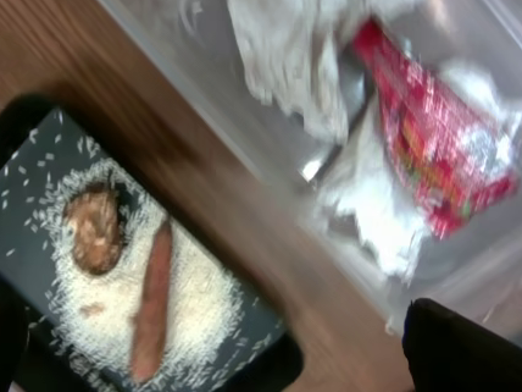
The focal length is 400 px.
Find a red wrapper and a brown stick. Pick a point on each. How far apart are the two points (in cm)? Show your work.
Red wrapper: at (448, 149), depth ≈ 23.5 cm
Brown stick: at (151, 314), depth ≈ 29.3 cm
Offset across the image ≈ 22.1 cm
Depth offset = 29.3 - 23.5 = 5.8 cm
Distance = √(offset across the image² + depth offset²) = √(22.1² + 5.8²) = 22.8 cm
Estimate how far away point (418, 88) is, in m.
0.23
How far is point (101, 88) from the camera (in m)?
0.29
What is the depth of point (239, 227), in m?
0.30
